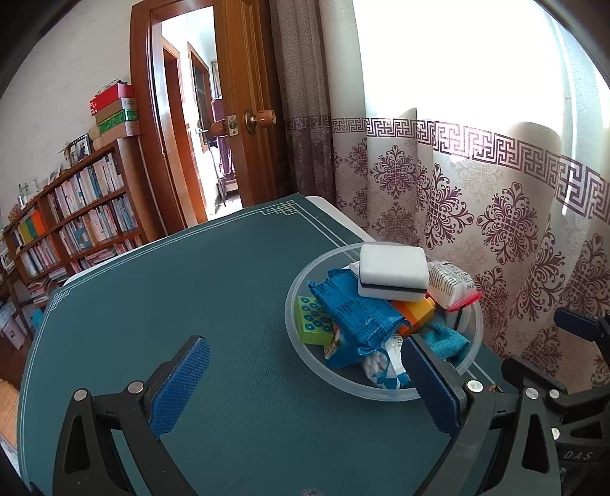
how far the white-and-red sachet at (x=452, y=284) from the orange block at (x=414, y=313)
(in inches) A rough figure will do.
Somewhere around 2 inches.

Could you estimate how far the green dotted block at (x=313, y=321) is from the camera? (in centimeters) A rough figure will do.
I'd estimate 22 centimeters.

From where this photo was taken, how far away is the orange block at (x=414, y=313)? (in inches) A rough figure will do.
7 inches.

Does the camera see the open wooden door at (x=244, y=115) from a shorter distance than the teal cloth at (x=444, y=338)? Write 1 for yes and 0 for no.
0

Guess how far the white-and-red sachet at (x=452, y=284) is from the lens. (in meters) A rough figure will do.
0.18 meters.

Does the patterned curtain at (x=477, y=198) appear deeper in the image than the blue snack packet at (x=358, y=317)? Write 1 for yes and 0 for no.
1

